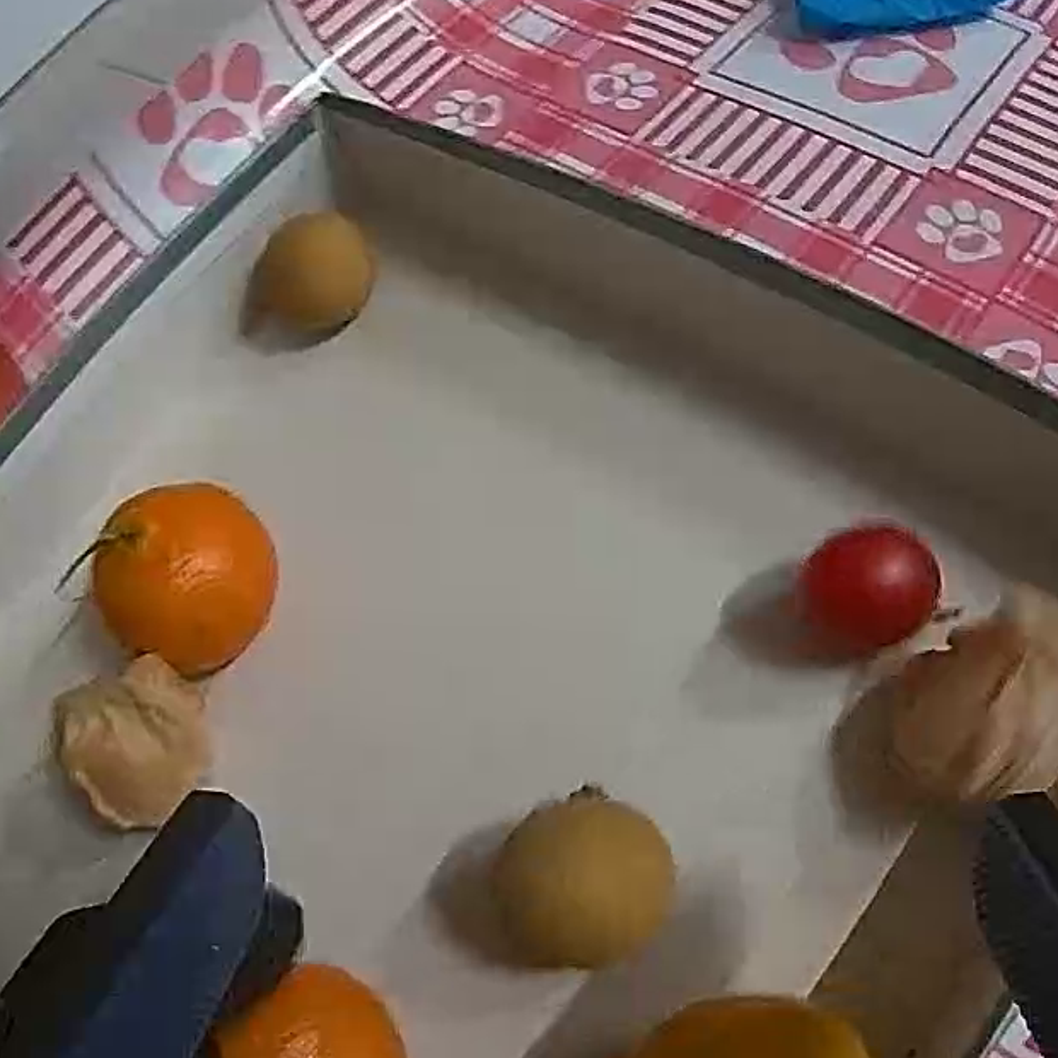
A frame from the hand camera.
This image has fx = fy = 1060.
**How much jaw opening does the small red tomato at (874, 581) require, in millimetres? A rough figure will do.**
23 millimeters wide.

**Depth to the small red tomato at (874, 581), please. In millimetres, please. A rough figure will do.**
Looks like 164 millimeters.

